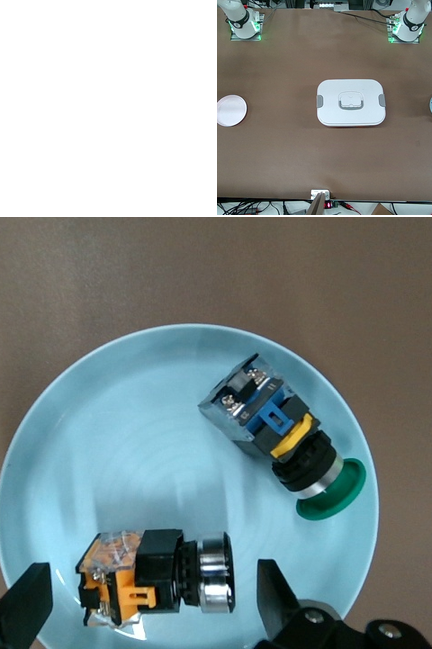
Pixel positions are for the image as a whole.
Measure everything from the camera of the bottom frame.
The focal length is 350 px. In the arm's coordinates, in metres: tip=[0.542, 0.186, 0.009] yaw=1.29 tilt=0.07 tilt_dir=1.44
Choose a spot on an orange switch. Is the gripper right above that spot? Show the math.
Orange switch: at (144, 577)
Where the gripper would land: (156, 569)
Error right in the image ≈ -0.005 m
Error up in the image ≈ 0.006 m (as if seen from straight overhead; perspective puts the point's pixel below the landing spot)
Image right, in the arm's axes = (cos(yaw), sin(yaw)) = (cos(1.29), sin(1.29)) = (0.277, 0.961)
Image up, in the arm's axes = (-sin(yaw), cos(yaw)) = (-0.961, 0.277)
Move = error right * image right + error up * image up = -0.005 * (0.277, 0.961) + 0.006 * (-0.961, 0.277) = (-0.007, -0.003) m
New position = tip + move = (0.542, 0.186) + (-0.007, -0.003) = (0.535, 0.183) m
Distance to move = sqrt((-0.007)^2 + (-0.003)^2) = 0.008 m
Lined up (within 0.02 m)? 0.008 < 0.02, so yes
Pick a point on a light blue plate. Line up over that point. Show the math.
Light blue plate: at (77, 442)
Where the gripper would land: (156, 569)
Error right in the image ≈ -0.039 m
Error up in the image ≈ 0.060 m
Image right, in the arm's axes = (cos(yaw), sin(yaw)) = (cos(1.29), sin(1.29)) = (0.277, 0.961)
Image up, in the arm's axes = (-sin(yaw), cos(yaw)) = (-0.961, 0.277)
Move = error right * image right + error up * image up = -0.039 * (0.277, 0.961) + 0.060 * (-0.961, 0.277) = (-0.068, -0.021) m
New position = tip + move = (0.542, 0.186) + (-0.068, -0.021) = (0.474, 0.165) m
Distance to move = sqrt((-0.068)^2 + (-0.021)^2) = 0.071 m
Lined up to begin with (within 0.02 m)? 0.071 >= 0.02, so no
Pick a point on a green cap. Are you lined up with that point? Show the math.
Green cap: at (339, 495)
Where the gripper would land: (156, 569)
Error right in the image ≈ 0.084 m
Error up in the image ≈ 0.035 m
Image right, in the arm's axes = (cos(yaw), sin(yaw)) = (cos(1.29), sin(1.29)) = (0.277, 0.961)
Image up, in the arm's axes = (-sin(yaw), cos(yaw)) = (-0.961, 0.277)
Move = error right * image right + error up * image up = 0.084 * (0.277, 0.961) + 0.035 * (-0.961, 0.277) = (-0.010, 0.090) m
New position = tip + move = (0.542, 0.186) + (-0.010, 0.090) = (0.532, 0.276) m
Distance to move = sqrt((-0.010)^2 + 0.090^2) = 0.091 m
Lined up (within 0.02 m)? 0.091 >= 0.02, so no
